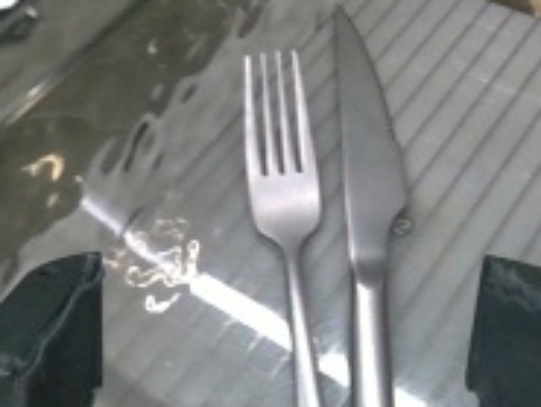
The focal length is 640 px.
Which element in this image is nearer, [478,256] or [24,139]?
[24,139]

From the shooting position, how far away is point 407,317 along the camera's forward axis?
0.193 metres

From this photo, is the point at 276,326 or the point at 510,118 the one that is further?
the point at 510,118

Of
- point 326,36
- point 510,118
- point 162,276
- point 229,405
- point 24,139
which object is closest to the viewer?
point 24,139

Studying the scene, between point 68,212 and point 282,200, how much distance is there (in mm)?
69

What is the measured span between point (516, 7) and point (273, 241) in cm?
14.5

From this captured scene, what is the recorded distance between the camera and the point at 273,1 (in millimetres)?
235

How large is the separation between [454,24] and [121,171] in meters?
0.145

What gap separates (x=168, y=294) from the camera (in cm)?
20.0

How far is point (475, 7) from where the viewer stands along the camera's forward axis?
10.38 inches

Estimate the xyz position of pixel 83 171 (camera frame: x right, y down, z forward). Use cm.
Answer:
(-5.5, -0.9, 18.5)

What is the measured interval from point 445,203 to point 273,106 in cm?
7.0

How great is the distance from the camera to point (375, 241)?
0.205 metres

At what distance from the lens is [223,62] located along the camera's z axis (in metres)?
0.223

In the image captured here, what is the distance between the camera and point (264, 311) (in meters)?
0.196

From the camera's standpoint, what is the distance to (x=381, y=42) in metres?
0.256

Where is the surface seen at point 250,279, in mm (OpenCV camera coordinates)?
(-7, 24, 202)

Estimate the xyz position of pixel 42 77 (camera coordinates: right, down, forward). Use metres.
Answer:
(-0.066, -0.036, 0.181)

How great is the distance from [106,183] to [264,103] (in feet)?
0.225

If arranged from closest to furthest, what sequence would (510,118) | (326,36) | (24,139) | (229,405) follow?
(24,139)
(229,405)
(510,118)
(326,36)

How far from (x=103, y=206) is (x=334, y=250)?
0.255 ft

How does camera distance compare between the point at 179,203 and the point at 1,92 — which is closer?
the point at 1,92

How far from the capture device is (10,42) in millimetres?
165
